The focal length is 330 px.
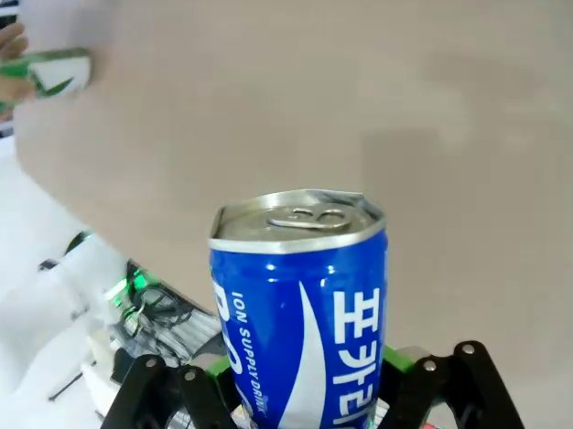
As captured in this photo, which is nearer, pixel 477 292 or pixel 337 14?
pixel 337 14

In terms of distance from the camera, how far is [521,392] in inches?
9.47

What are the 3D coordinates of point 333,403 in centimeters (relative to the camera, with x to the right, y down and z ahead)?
(1.4, 5.6, 8.5)

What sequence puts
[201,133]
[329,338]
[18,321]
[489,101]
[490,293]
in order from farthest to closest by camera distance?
[18,321]
[201,133]
[490,293]
[489,101]
[329,338]

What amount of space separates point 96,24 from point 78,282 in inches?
16.73

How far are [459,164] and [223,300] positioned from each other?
19.1cm

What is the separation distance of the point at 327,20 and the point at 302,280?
0.203 meters

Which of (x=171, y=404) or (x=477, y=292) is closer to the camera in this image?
(x=171, y=404)

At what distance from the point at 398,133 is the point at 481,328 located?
18.2cm

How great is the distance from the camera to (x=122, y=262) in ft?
1.839

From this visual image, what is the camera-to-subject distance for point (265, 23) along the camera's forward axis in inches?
8.83

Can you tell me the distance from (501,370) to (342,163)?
0.818 feet

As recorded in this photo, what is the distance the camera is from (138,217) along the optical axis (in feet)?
1.198

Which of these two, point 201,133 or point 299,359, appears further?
point 201,133

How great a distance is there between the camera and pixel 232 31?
9.35 inches

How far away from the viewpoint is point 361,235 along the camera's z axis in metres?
0.078

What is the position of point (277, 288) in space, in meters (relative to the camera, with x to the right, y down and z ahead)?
(-0.002, 0.018, 0.078)

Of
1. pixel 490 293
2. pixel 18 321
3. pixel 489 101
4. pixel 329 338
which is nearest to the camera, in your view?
pixel 329 338

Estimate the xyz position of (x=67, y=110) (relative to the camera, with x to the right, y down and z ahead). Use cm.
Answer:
(-29.5, -14.2, 36.1)

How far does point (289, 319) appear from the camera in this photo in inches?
3.11

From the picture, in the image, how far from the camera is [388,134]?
221mm

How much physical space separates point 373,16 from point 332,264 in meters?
0.194

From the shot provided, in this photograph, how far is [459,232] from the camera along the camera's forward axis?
0.222m
